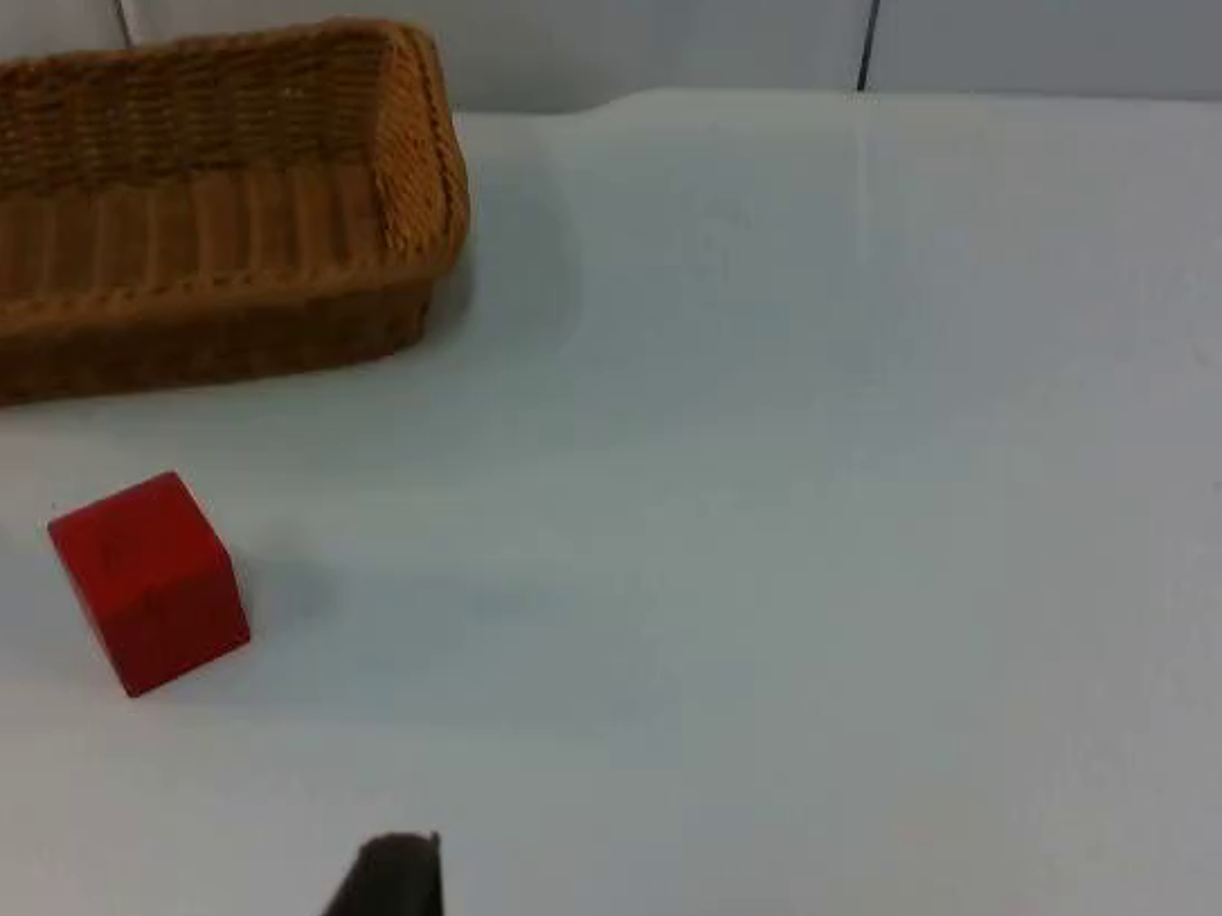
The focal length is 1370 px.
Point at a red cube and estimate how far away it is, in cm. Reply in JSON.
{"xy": [145, 557], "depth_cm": 47.1}
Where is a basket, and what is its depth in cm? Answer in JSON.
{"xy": [210, 208], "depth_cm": 66.6}
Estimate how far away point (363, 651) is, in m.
0.500
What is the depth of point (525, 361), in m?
0.602
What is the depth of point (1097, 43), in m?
0.694
